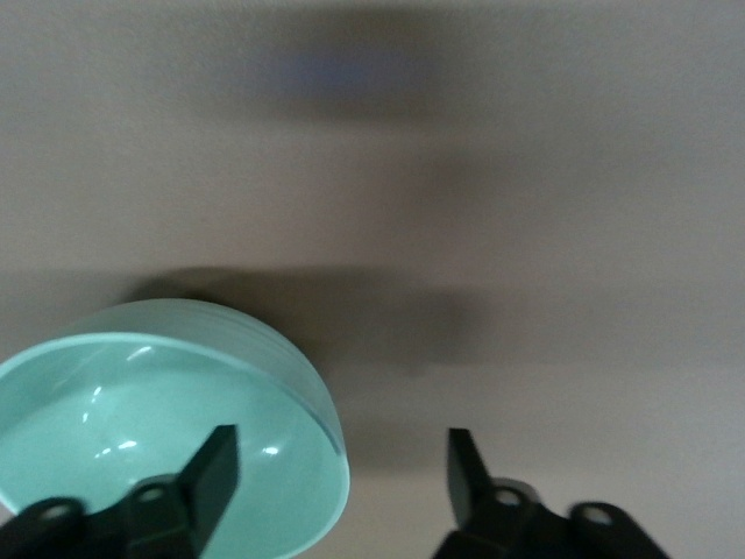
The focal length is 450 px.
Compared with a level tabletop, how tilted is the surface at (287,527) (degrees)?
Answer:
around 72°
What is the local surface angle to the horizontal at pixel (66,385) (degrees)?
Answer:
around 65°
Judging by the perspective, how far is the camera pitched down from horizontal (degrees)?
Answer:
around 60°
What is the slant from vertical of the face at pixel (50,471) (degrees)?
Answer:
around 14°
